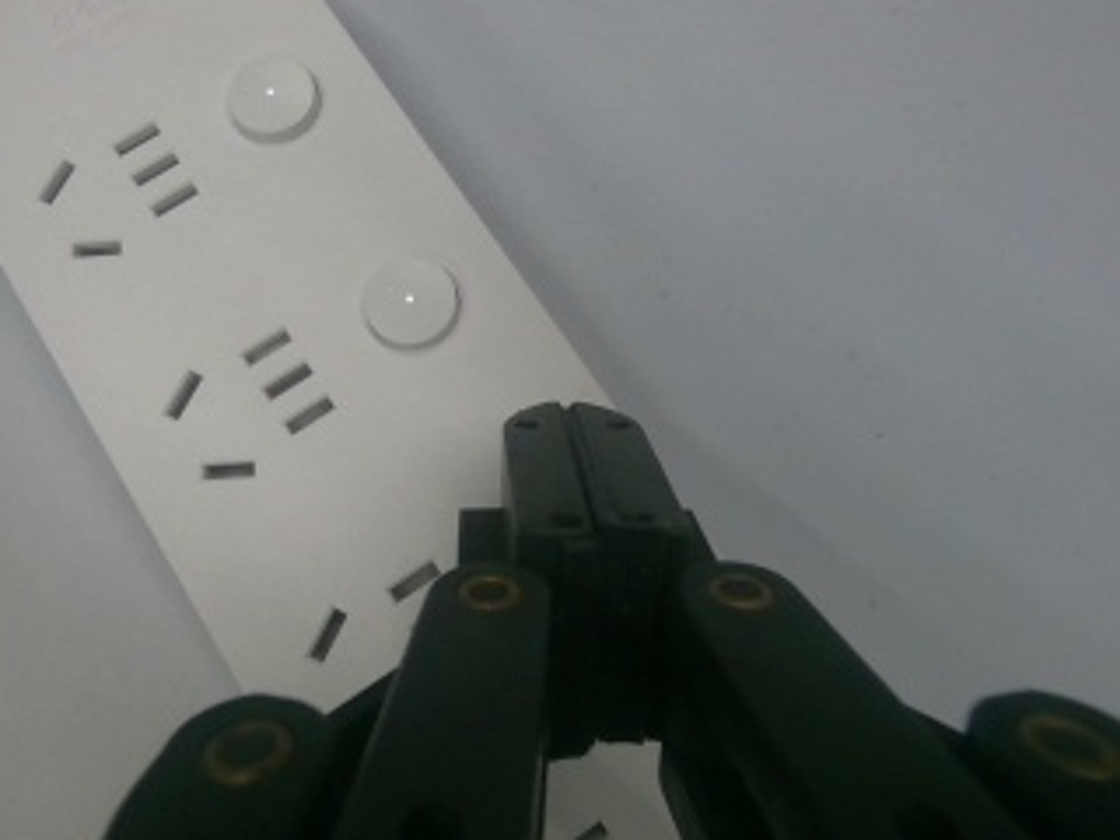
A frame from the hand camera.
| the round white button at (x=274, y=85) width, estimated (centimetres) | 1.4 |
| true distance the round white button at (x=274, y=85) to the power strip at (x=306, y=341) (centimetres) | 4.3 |
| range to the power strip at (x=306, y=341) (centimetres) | 11.5 |
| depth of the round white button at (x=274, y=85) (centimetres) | 12.2 |
